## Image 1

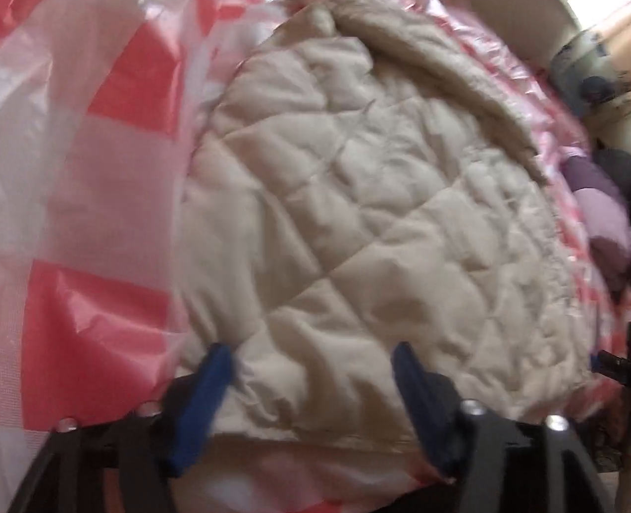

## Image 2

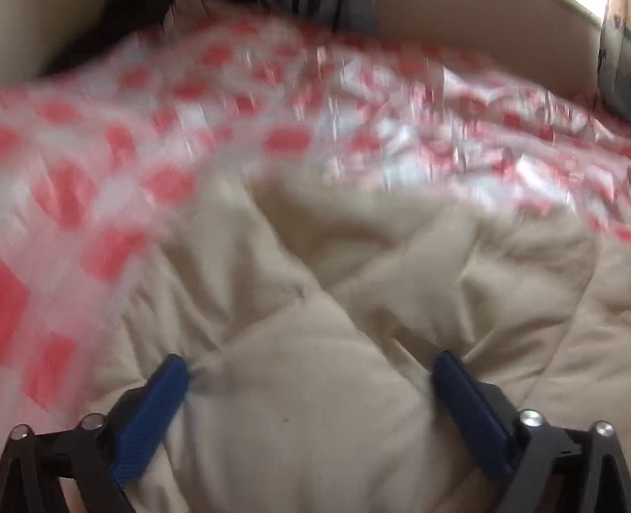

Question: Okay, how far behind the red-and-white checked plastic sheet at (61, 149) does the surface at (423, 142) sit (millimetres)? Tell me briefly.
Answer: About 166 millimeters.

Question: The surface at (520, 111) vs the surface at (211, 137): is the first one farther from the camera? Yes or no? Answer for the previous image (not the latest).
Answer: yes

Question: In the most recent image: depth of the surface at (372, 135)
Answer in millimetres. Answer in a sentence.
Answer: I'd say 352 millimeters.

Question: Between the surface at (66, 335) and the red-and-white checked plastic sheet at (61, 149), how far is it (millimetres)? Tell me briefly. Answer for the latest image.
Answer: Estimated: 163 millimeters.

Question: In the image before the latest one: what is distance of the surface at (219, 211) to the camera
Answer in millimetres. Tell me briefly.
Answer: Roughly 135 millimeters.

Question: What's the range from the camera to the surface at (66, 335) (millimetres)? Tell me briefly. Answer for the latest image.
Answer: Somewhere near 156 millimeters.

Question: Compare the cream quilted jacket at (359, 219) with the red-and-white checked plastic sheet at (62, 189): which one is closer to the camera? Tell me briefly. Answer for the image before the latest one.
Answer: The red-and-white checked plastic sheet, I think.

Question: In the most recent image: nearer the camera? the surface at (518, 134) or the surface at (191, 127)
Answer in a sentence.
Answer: The surface at (191, 127) is nearer the lens.

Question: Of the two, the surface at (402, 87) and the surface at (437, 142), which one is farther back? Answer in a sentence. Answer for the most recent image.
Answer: It's the surface at (402, 87).

